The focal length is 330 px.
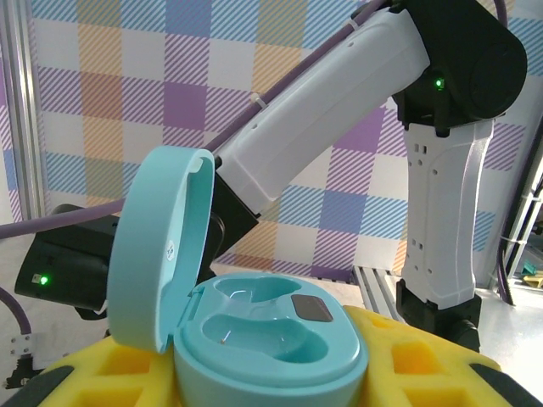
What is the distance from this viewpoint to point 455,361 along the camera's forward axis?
6.3 centimetres

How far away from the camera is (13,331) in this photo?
0.44 metres

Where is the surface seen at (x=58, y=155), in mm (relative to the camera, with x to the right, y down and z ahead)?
(-461, -108, 730)

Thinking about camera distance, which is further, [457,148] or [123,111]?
[123,111]

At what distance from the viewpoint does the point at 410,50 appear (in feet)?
0.80

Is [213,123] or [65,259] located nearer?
[65,259]

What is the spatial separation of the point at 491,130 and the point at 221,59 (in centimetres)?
50.4

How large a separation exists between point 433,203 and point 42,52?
769 millimetres

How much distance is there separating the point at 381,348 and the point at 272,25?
2.156 feet

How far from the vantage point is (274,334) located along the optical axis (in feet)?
0.23

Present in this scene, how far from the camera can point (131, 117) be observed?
0.69 metres

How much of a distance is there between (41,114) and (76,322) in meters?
0.48

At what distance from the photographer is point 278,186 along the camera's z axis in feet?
0.82

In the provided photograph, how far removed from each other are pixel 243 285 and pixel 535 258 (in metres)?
1.03

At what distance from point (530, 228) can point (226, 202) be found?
69.1 cm

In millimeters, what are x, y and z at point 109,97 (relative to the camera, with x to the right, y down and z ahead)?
(-324, -220, 683)

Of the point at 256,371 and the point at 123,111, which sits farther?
the point at 123,111

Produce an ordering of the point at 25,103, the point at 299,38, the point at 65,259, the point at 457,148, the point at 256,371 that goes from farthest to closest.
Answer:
the point at 25,103 → the point at 299,38 → the point at 457,148 → the point at 65,259 → the point at 256,371

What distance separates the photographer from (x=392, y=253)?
72.5 cm

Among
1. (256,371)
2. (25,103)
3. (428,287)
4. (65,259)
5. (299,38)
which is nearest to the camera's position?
(256,371)

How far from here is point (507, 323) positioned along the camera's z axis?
594mm

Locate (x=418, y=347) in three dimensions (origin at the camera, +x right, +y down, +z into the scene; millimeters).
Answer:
(32, 30, 69)

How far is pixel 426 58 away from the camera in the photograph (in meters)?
0.25
